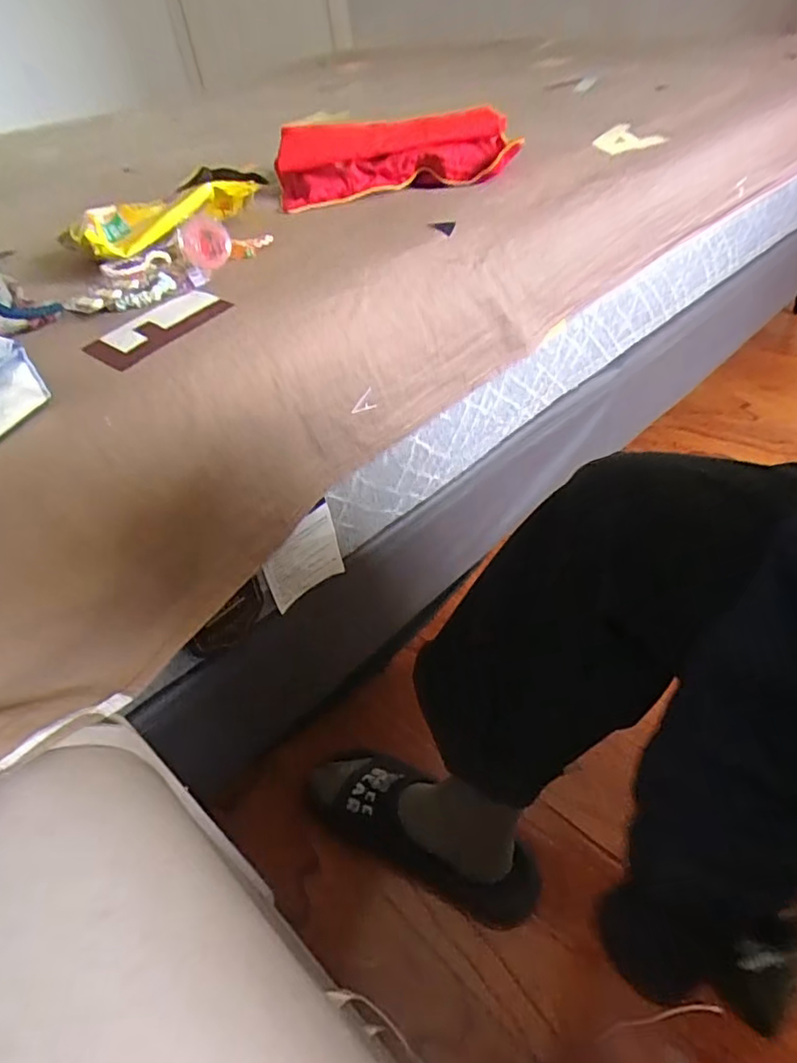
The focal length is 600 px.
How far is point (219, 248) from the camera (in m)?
0.55
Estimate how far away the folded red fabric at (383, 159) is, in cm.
68.7
